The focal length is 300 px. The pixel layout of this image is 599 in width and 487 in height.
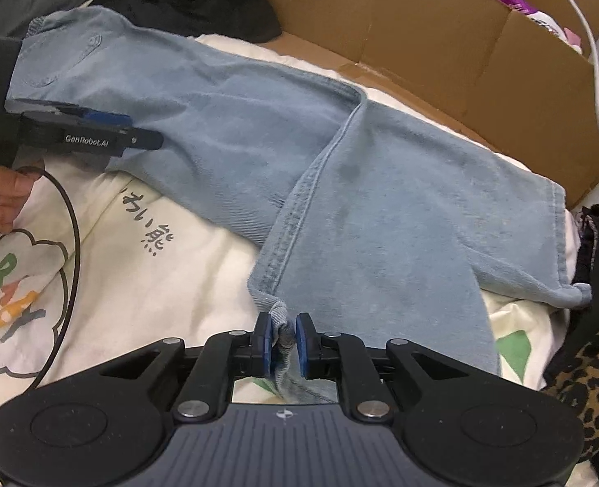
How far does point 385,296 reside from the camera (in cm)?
19.2

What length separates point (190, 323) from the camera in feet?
0.64

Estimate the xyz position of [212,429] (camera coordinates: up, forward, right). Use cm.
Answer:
(-3.7, 5.0, -1.7)

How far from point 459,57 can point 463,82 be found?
0.129 ft

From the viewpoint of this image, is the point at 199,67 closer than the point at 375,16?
Yes

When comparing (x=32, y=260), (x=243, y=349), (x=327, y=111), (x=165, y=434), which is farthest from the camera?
(x=327, y=111)

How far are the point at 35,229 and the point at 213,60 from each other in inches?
11.78

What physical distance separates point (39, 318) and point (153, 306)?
9.7 centimetres

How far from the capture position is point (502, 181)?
287 millimetres

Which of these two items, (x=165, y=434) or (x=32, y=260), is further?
(x=32, y=260)

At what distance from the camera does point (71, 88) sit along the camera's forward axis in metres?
0.28

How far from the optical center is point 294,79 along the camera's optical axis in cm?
33.5

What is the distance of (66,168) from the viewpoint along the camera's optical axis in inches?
9.33

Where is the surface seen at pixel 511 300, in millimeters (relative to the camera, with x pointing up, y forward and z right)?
(-48, 205, 178)

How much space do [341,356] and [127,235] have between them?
0.689ft

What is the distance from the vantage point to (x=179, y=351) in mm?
78

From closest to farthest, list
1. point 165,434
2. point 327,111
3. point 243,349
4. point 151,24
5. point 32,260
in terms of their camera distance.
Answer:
point 165,434 → point 243,349 → point 32,260 → point 327,111 → point 151,24

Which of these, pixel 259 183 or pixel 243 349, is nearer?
pixel 243 349

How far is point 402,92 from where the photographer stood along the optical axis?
0.44 metres

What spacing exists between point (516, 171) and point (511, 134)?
13.1cm

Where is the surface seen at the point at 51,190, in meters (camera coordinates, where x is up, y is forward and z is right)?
(0.051, 0.220, -0.241)

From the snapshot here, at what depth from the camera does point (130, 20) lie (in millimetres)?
356

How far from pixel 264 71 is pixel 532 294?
0.38 meters
